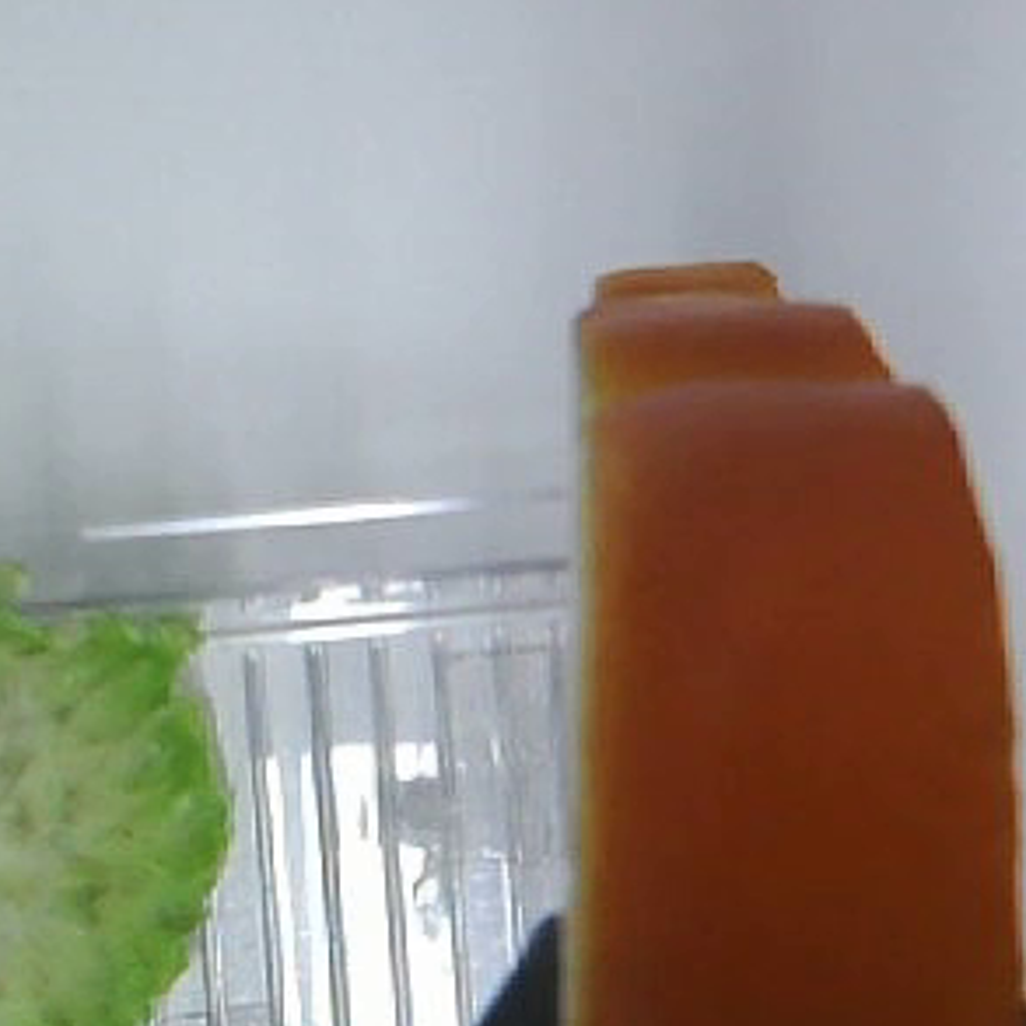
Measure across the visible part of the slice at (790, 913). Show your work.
Real size ≈ 1.9 cm
Edge pixels: (575, 909), (1012, 919)
Size in the image = sqrt((1012 - 575)^2 + (919 - 909)^2) = 437 px
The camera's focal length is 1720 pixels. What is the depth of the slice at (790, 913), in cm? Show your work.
Depth = focal length * real size / size in the image = 1720 * 1.9 / 437 = 7.5 cm
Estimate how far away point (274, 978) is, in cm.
31.2
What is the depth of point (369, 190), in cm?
31.7
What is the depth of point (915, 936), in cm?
7.2
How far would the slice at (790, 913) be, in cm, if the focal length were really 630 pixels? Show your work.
Depth = focal length * real size / size in the image = 630 * 1.9 / 437 = 2.7 cm
